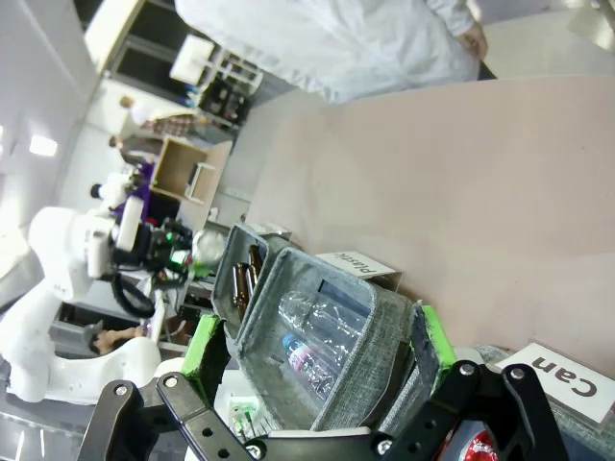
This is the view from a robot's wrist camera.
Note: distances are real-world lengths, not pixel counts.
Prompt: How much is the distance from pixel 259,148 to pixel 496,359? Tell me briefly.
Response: It comes to 358cm.

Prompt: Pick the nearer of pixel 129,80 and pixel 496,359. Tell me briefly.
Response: Pixel 496,359 is nearer the lens.

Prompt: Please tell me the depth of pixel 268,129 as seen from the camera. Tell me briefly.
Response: Approximately 356cm.

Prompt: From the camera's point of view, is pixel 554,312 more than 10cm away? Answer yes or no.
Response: Yes.

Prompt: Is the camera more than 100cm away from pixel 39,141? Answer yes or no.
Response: Yes.

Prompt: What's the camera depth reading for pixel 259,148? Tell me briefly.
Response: Roughly 362cm from the viewpoint.

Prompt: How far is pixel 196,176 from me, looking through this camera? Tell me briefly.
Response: About 231cm from the camera.

